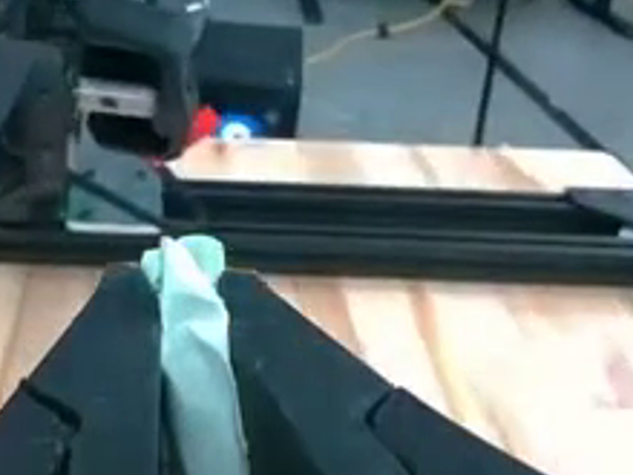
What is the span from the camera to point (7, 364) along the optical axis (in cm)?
40.3

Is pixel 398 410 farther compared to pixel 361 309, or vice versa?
pixel 361 309

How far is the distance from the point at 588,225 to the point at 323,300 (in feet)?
0.553

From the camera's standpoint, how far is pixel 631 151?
9.444ft

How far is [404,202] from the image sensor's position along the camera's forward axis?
55.4 cm

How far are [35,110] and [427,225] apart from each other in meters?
0.299

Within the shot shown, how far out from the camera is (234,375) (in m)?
0.088

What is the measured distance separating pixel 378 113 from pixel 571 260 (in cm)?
239.4

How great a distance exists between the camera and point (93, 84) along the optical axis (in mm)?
302

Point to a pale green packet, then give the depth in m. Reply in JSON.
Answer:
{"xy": [194, 326], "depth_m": 0.091}

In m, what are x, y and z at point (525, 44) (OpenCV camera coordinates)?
(0.768, -0.738, 3.762)

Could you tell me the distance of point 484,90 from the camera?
3041 mm

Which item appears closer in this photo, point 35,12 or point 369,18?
point 35,12

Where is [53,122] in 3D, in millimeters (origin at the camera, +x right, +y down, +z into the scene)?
(-84, -37, 290)

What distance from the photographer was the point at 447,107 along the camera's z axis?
3.009m

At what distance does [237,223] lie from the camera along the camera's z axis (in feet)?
1.671

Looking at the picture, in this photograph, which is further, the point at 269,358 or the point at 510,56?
the point at 510,56

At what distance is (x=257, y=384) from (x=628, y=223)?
505mm
